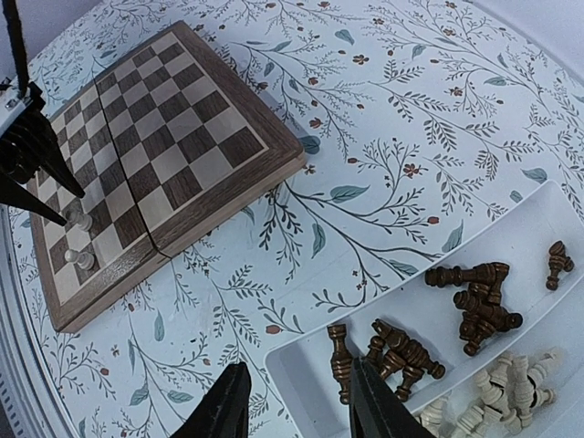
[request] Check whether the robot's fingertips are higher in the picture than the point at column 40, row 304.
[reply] No.
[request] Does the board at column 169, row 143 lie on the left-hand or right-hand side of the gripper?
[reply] Left for the board at column 169, row 143.
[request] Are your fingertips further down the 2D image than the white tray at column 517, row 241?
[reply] Yes.
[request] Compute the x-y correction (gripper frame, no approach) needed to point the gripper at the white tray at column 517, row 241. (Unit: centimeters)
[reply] Aligning the claw with the white tray at column 517, row 241 in gripper coordinates takes 18.6 cm right and 2.1 cm down.
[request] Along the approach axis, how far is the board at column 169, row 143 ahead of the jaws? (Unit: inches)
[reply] 8.1 in in the pointing direction.
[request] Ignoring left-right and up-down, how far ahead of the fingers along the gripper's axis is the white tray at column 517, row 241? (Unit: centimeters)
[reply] 12.0 cm in the pointing direction.
